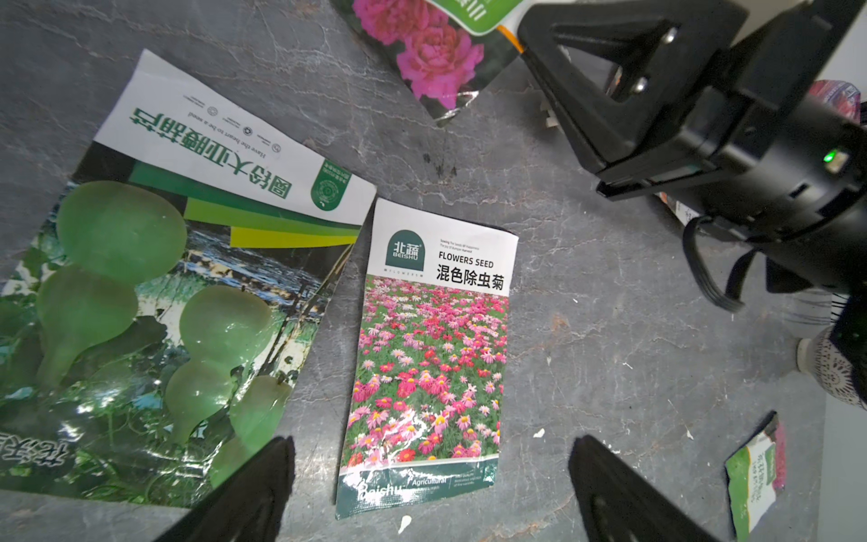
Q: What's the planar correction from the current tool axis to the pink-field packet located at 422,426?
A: left: 5 mm, down: 81 mm
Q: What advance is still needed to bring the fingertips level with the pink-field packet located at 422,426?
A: 70 mm
